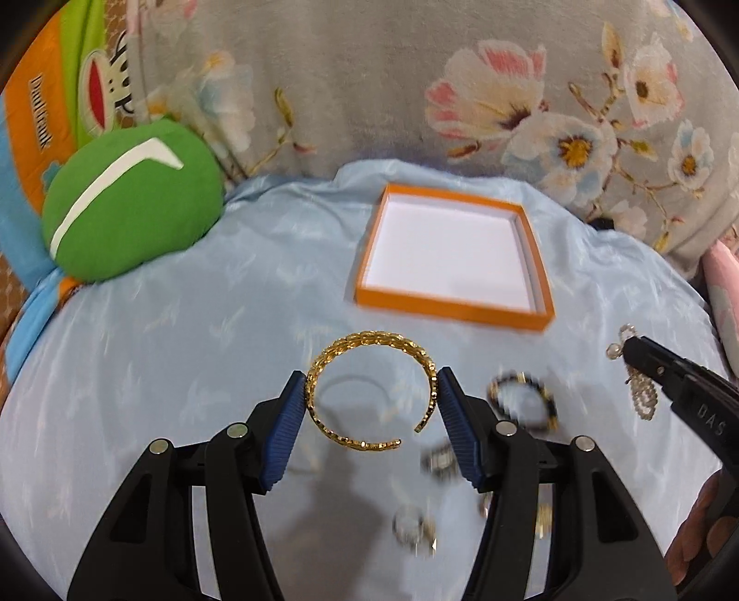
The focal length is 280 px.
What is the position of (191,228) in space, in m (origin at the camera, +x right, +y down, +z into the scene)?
(-0.275, -0.111, 0.368)

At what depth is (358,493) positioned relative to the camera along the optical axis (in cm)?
15.6

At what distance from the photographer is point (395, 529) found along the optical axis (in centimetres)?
13.7

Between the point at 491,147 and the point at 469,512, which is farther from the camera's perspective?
the point at 491,147

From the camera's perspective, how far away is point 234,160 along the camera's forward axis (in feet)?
1.415

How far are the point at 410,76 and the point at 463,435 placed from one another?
0.419m

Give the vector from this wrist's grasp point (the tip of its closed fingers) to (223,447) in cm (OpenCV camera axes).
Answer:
(-4.1, 0.7, -6.5)

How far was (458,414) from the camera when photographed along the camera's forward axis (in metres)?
0.088

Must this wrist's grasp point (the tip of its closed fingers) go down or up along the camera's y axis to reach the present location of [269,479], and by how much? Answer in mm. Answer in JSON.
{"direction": "down", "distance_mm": 16}

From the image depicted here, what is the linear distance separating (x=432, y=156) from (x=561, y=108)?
235mm

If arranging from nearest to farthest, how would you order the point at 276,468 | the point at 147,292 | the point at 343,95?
the point at 276,468 < the point at 147,292 < the point at 343,95

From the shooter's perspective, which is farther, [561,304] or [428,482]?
[561,304]

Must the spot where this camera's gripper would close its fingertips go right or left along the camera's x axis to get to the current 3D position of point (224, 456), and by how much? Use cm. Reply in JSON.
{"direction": "left", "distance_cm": 3.9}

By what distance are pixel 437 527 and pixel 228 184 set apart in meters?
0.587

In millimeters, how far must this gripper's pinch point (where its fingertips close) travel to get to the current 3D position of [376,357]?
111

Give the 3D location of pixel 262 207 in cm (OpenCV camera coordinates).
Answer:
(-17.3, -14.9, 41.8)

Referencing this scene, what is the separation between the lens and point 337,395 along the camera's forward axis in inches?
8.32

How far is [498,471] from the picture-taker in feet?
0.200

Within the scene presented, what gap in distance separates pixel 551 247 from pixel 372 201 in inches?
10.96

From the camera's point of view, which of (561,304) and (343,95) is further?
(343,95)

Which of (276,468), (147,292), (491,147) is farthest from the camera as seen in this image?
(491,147)

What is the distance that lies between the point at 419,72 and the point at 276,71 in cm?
20.9

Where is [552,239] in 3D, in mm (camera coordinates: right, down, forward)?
(273, -91, 355)

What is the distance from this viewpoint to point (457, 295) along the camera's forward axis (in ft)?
0.968

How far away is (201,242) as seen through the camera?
1.143ft

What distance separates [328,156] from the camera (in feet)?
1.380

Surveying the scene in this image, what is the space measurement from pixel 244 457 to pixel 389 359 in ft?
0.593
